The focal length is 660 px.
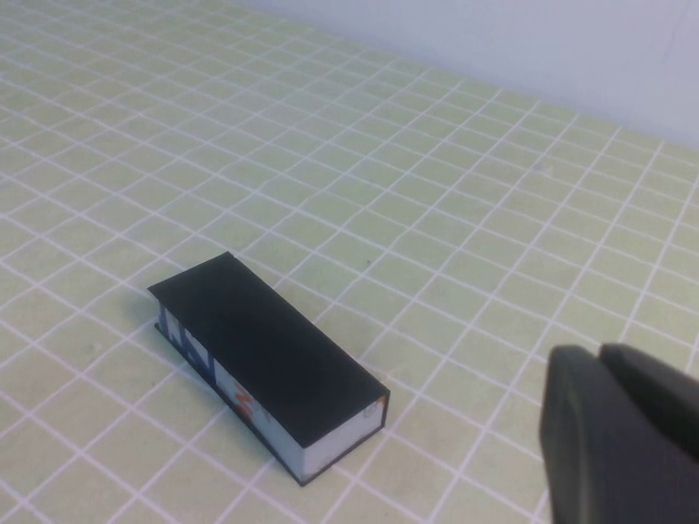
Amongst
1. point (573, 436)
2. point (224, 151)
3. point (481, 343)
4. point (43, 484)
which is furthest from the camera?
point (224, 151)

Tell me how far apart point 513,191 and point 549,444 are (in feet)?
1.885

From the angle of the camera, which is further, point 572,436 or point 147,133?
point 147,133

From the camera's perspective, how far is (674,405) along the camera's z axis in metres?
0.095

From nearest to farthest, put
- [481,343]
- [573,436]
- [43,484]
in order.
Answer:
[573,436] → [43,484] → [481,343]

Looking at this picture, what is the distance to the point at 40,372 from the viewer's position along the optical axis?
44.1 cm

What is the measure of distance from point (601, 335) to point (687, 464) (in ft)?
1.489

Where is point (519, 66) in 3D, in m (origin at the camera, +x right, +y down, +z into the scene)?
(0.200, -0.244, 0.775)

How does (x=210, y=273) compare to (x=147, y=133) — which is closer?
(x=210, y=273)

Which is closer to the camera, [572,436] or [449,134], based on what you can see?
[572,436]

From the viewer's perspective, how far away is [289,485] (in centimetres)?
39.1

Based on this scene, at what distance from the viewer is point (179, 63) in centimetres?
87.0

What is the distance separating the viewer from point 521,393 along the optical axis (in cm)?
45.7

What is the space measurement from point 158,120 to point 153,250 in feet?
0.802

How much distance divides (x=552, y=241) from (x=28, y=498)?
455 mm

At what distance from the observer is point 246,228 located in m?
0.596

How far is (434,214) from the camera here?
626 mm

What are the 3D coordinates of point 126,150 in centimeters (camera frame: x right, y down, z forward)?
(-23.0, -13.1, 69.4)

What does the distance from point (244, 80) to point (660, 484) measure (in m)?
0.833

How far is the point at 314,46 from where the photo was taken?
942mm

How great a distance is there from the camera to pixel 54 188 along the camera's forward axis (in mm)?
629

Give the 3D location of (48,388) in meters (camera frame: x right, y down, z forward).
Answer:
(-0.192, 0.072, 0.430)

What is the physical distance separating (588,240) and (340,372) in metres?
0.312
